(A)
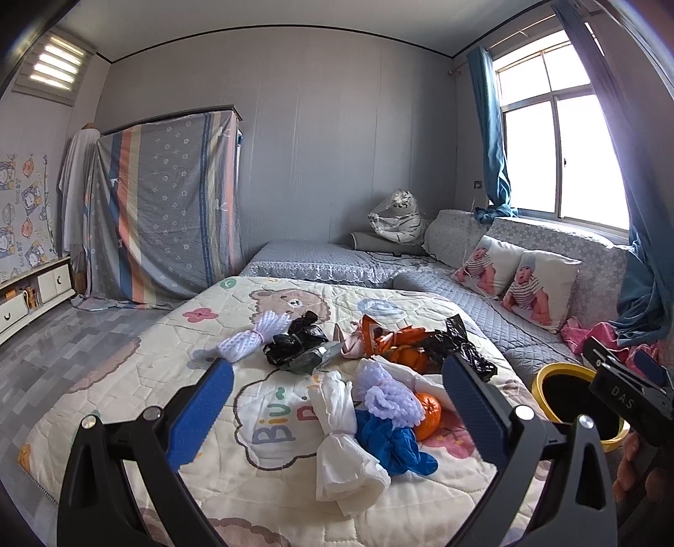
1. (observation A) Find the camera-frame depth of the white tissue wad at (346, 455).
about 0.190 m
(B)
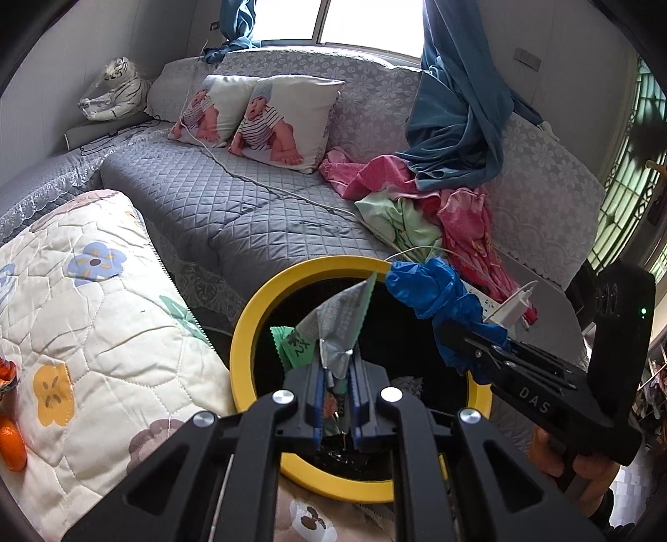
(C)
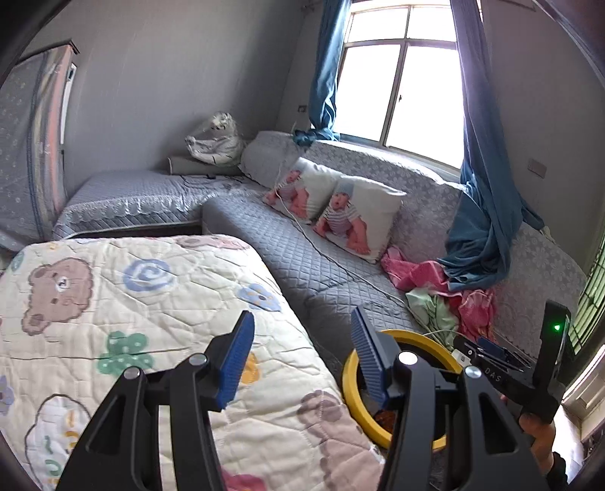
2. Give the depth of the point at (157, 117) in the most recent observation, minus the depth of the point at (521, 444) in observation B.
1.229 m
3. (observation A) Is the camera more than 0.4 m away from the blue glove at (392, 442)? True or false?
false
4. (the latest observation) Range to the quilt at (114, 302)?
about 0.296 m
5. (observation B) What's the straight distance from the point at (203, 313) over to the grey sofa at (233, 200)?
about 0.285 m
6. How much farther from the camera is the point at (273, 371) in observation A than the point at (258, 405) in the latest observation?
0.135 m
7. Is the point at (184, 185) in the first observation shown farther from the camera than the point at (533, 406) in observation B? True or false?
true
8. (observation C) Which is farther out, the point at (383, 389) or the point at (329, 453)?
the point at (329, 453)
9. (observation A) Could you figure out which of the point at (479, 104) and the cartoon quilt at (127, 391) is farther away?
the point at (479, 104)
